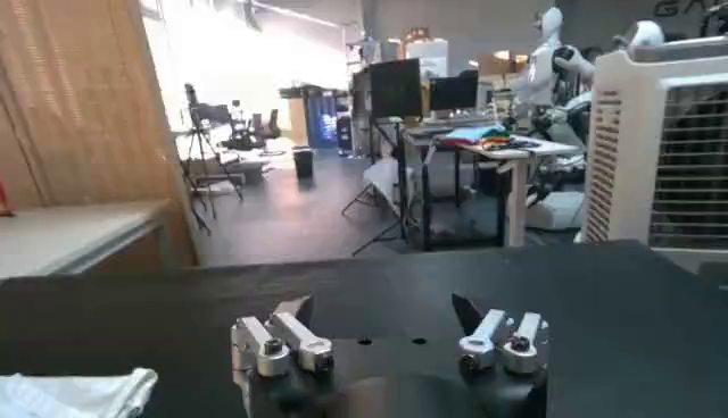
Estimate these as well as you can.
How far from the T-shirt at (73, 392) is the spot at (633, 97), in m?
1.381 m
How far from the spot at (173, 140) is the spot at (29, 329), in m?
0.663 m
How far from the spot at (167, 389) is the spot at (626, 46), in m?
2.041 m
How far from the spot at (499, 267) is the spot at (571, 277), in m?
0.104 m
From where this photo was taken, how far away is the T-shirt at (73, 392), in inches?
15.4 in
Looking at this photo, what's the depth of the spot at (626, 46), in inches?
63.3 in
